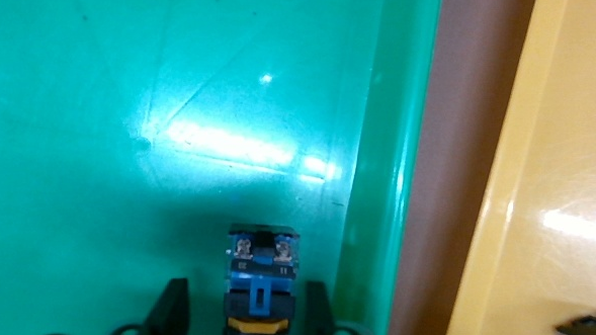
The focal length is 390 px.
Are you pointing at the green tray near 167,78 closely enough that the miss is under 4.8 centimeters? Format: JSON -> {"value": false}
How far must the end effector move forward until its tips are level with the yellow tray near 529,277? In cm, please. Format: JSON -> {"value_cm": 3}
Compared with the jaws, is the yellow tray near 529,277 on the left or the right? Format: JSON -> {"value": "right"}
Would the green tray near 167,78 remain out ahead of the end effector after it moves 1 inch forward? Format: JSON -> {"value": true}
